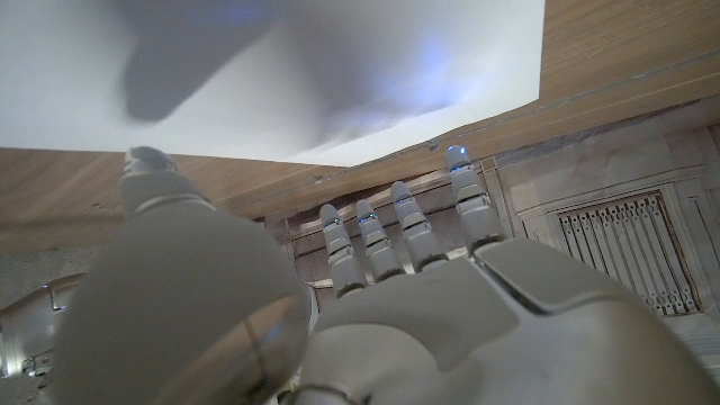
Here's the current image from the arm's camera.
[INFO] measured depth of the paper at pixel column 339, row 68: 12 cm
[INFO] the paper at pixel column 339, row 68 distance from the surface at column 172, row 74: 7 cm
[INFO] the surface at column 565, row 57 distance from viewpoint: 16 cm
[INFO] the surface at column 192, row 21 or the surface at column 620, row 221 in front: the surface at column 192, row 21
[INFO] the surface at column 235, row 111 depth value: 14 cm
